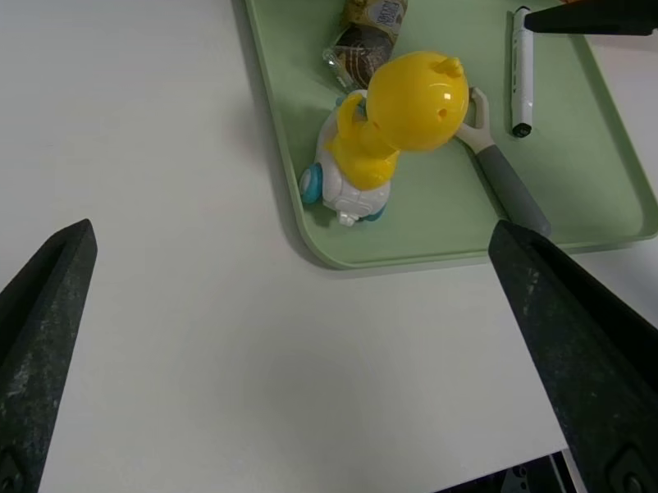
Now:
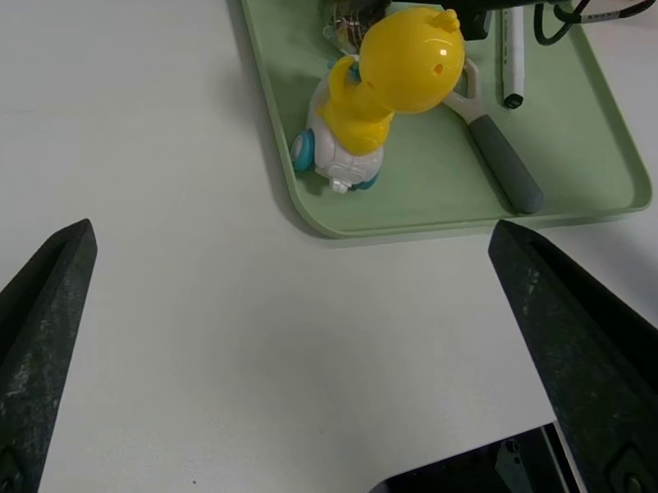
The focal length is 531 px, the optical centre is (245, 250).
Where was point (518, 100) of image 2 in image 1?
[526, 129]
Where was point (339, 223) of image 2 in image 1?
[345, 255]
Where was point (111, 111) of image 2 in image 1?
[126, 146]
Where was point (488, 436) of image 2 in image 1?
[496, 465]
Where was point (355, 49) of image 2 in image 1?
[362, 86]
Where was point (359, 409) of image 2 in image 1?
[363, 438]
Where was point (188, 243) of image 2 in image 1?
[198, 274]
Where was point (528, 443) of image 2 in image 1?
[536, 470]
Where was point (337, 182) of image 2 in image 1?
[344, 215]
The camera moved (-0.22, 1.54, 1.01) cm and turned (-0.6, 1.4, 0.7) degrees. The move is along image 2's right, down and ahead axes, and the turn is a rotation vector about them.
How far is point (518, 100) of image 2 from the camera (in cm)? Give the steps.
Match in image 1: (526, 129)
Lens distortion: small
Without the rotation = (526, 129) rotated by (0.6, -1.4, -0.7) degrees = (509, 121)
Parallax in y = 121 - 100 = 21 px
Pixels from centre = 121 - 250 = -129 px
Depth = (focal length · move down - pixels from centre · move ahead) / parallax = (531 · 1.54 - (-129) · 1.01) / 21 = (817.74 - (-130.29)) / 21 = 948.03 / 21 = 45.1 cm
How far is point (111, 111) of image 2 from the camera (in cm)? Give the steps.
Match in image 1: (126, 146)
Lens distortion: small
Without the rotation = (126, 146) rotated by (0.6, -1.4, -0.7) degrees = (111, 141)
Parallax in y = 141 - 111 = 30 px
Pixels from centre = 141 - 250 = -109 px
Depth = (focal length · move down - pixels from centre · move ahead) / parallax = (531 · 1.54 - (-109) · 1.01) / 30 = (817.74 - (-110.09)) / 30 = 927.83 / 30 = 30.9 cm
